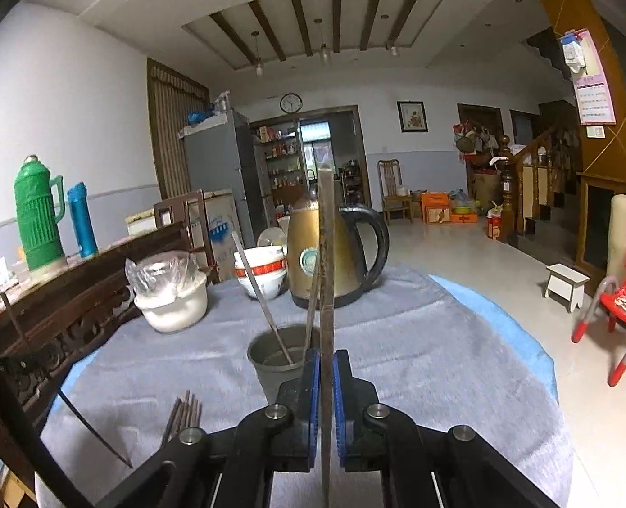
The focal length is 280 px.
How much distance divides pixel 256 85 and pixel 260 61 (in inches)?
33.56

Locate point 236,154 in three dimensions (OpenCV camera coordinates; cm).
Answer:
(-81.7, -108.1, 275.5)

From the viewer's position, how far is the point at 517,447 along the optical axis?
0.161 meters

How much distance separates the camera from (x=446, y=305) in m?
0.448

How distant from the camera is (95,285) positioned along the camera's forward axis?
1.771 feet

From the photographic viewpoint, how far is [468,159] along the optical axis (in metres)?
4.204

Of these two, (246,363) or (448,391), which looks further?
(246,363)

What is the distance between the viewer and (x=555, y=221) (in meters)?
2.010

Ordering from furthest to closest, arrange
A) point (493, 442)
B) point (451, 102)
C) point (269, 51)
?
point (451, 102) → point (269, 51) → point (493, 442)

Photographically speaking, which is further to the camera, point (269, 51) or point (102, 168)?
point (269, 51)

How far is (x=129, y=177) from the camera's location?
1885 mm

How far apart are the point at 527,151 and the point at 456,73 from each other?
8.697 ft

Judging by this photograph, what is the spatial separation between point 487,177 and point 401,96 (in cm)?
200.3

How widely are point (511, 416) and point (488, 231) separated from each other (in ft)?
10.761

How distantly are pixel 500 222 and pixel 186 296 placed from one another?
3257mm

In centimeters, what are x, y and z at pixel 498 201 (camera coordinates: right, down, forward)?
(299.7, -93.7, 373.1)

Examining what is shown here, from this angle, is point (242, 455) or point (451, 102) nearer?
point (242, 455)

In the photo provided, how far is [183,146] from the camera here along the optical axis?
9.162 feet

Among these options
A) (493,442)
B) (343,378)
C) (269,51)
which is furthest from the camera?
(269,51)

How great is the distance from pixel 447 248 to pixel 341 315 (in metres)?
2.579

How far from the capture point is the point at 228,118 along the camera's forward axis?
264.9cm

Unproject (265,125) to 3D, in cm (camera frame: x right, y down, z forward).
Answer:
(-81.9, -225.0, 440.5)

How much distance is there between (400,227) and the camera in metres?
3.830
